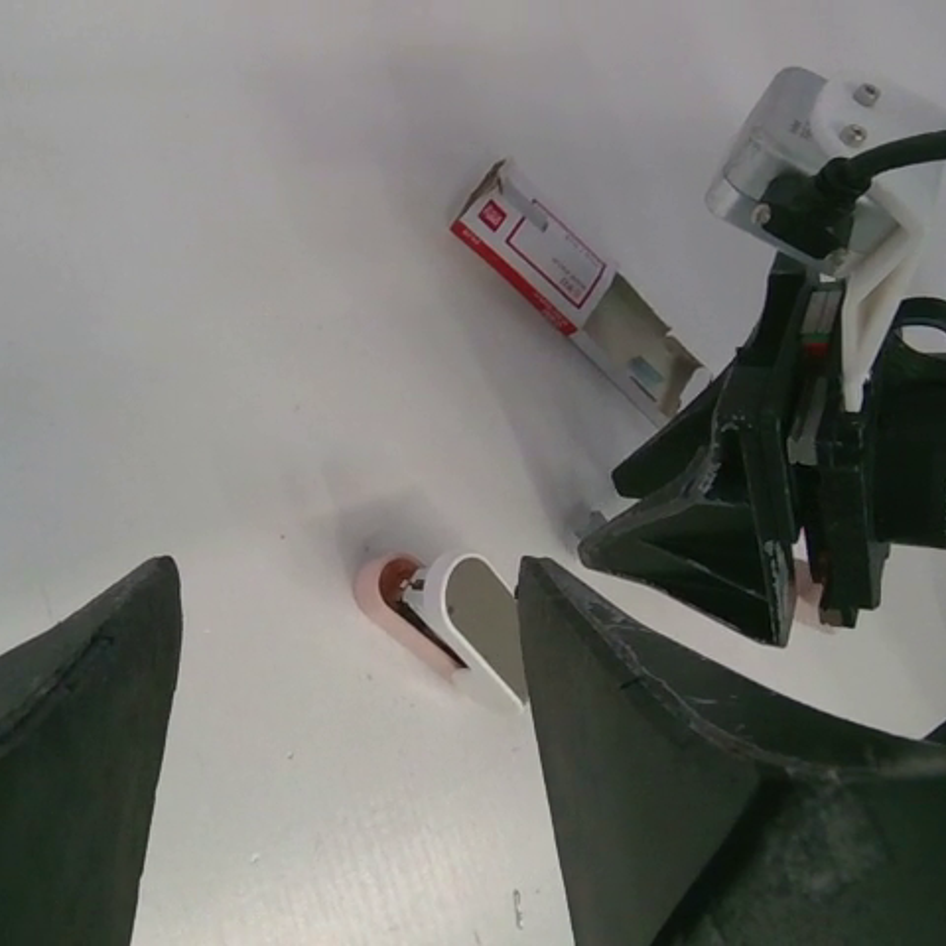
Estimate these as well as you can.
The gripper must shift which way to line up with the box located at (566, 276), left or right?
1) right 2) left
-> 1
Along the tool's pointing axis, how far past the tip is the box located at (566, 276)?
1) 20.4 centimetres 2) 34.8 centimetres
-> 1
